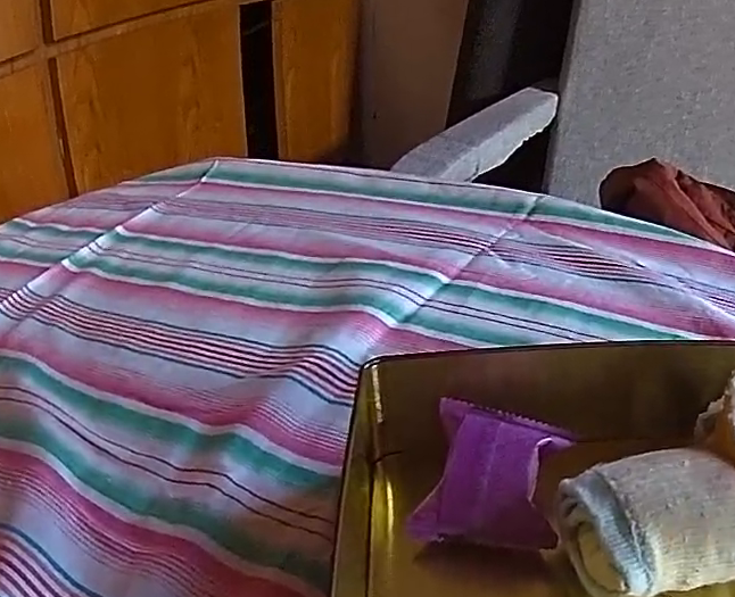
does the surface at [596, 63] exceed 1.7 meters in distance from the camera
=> no
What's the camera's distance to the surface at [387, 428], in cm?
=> 29.7
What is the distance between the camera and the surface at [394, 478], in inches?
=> 11.5
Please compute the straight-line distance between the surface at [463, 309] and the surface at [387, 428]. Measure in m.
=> 0.139
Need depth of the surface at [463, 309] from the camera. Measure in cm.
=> 41.8
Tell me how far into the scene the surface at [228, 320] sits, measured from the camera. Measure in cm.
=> 43.9
